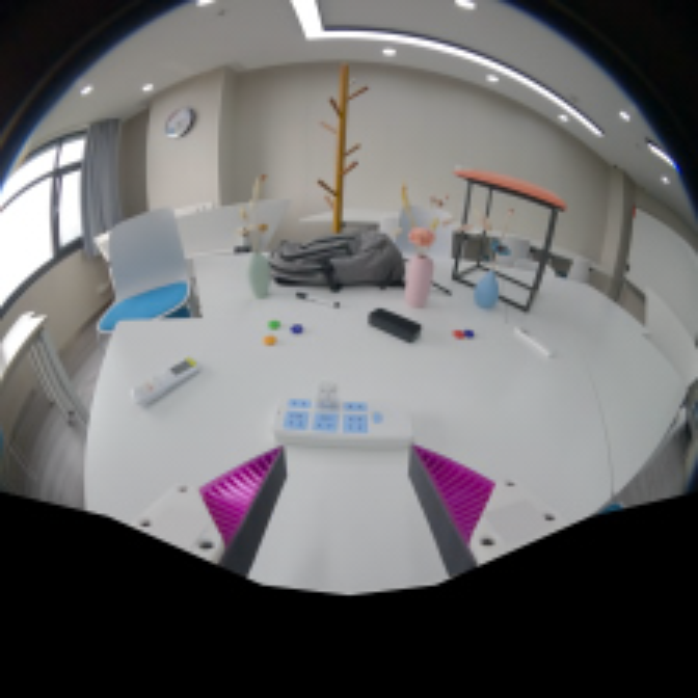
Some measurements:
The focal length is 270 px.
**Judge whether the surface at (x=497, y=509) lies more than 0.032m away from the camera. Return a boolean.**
true

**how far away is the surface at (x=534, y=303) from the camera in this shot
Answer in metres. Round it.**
about 0.94m

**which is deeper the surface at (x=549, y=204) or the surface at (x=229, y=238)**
the surface at (x=229, y=238)

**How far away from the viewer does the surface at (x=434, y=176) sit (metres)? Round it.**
about 2.37m

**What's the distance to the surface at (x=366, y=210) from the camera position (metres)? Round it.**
about 2.56m

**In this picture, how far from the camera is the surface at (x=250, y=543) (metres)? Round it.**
about 0.08m

